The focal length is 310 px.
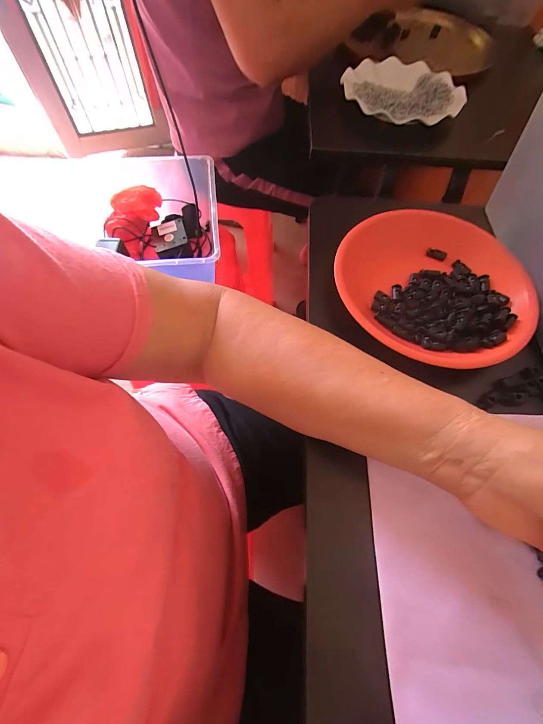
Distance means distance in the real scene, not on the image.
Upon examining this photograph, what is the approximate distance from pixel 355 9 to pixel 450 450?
2.241ft

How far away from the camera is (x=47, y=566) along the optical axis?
0.14 metres

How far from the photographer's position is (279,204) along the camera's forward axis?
31.84 inches

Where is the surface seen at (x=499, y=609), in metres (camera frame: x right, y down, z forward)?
(0.157, 0.170, 0.213)

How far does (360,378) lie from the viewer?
0.21m

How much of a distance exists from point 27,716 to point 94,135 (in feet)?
6.25

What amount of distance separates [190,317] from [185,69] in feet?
2.20

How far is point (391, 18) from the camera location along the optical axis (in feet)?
1.98

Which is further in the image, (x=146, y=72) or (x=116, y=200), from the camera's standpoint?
(x=146, y=72)

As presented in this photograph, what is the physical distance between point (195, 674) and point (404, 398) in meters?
0.28

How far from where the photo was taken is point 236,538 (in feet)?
1.18

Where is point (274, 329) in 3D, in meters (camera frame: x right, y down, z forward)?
(0.002, -0.025, 0.242)

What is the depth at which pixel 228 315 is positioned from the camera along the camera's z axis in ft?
0.85

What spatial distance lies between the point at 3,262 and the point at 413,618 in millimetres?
319

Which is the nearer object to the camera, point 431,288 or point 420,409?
point 420,409

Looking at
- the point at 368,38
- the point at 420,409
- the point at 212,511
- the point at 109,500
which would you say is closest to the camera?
the point at 109,500

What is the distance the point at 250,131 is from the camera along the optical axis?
2.340ft

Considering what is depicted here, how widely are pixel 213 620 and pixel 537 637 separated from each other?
0.812ft

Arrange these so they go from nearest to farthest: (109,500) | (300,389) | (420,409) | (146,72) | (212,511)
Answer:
(109,500)
(420,409)
(300,389)
(212,511)
(146,72)

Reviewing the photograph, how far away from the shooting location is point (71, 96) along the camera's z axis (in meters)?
1.36

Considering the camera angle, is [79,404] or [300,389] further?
[300,389]

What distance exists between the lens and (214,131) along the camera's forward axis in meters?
0.70

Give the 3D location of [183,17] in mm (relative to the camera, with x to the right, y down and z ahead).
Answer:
(-149, -586, 525)
